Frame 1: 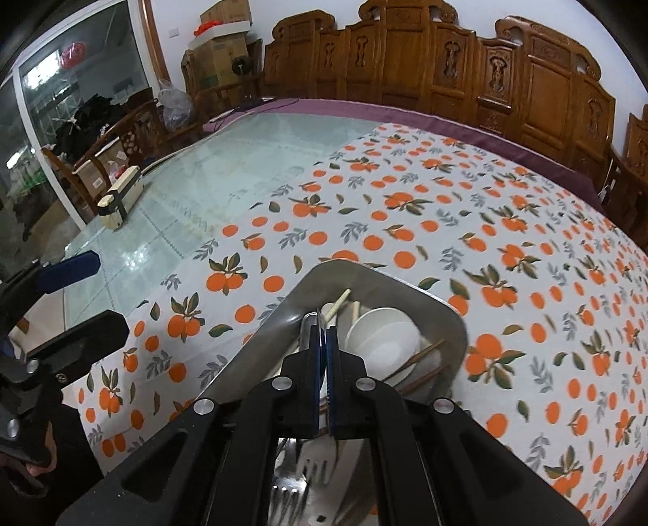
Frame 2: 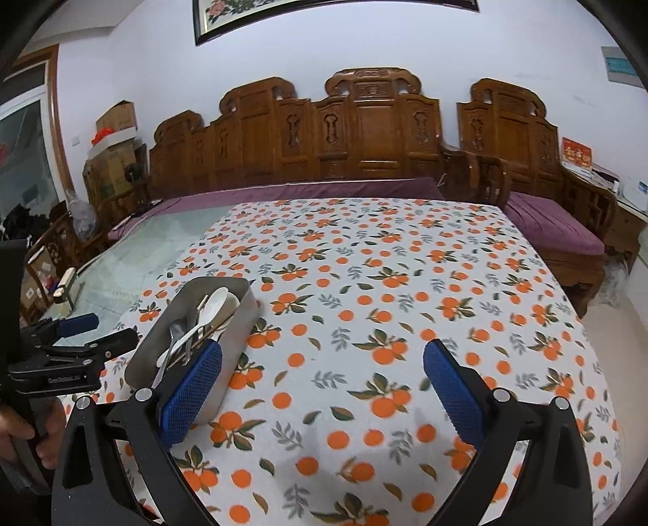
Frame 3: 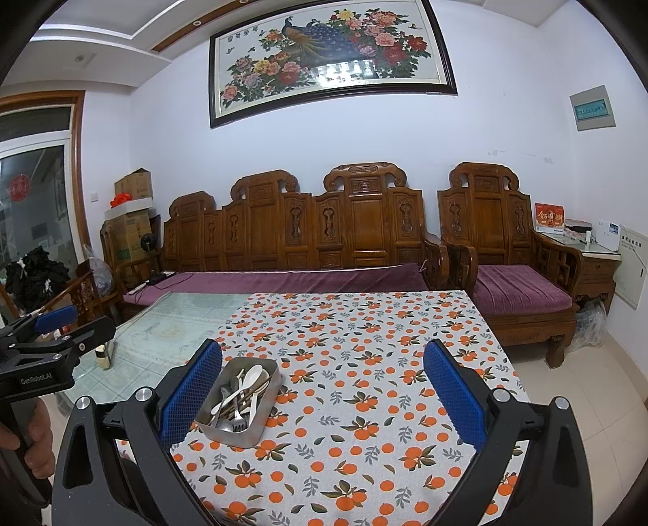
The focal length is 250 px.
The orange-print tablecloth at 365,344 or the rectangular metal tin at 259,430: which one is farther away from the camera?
orange-print tablecloth

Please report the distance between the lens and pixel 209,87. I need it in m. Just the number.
1.468

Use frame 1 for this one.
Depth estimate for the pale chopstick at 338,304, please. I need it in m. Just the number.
0.205

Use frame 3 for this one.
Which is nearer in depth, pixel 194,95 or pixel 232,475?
pixel 232,475

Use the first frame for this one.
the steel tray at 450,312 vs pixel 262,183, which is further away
pixel 262,183

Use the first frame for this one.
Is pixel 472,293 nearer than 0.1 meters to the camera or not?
no

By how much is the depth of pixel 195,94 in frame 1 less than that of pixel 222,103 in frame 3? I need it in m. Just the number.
0.295

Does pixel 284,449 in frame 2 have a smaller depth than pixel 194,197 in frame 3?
yes

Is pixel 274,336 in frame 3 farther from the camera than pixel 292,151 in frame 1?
yes

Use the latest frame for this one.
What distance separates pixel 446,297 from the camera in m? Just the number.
0.816

